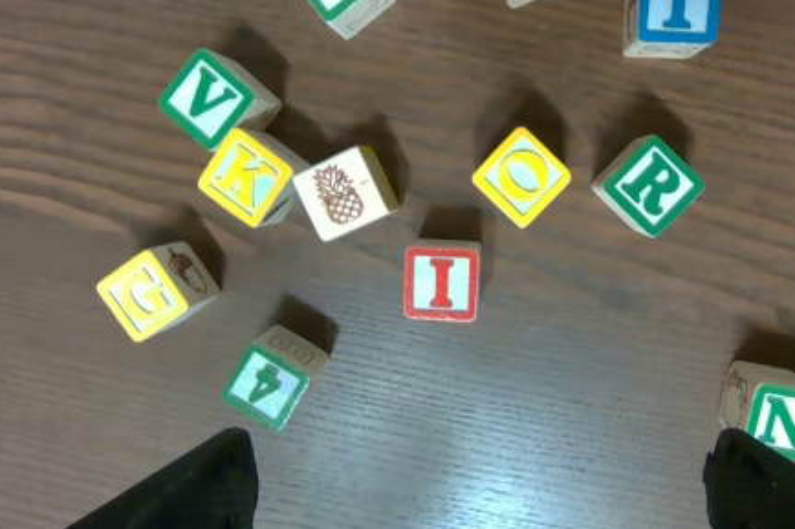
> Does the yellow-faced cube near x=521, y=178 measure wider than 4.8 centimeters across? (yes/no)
No.
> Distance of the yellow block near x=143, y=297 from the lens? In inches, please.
About 9.8 inches.
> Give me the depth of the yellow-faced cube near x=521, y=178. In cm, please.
About 23.6 centimeters.
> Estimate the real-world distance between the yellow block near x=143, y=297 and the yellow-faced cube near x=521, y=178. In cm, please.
About 16.5 centimeters.
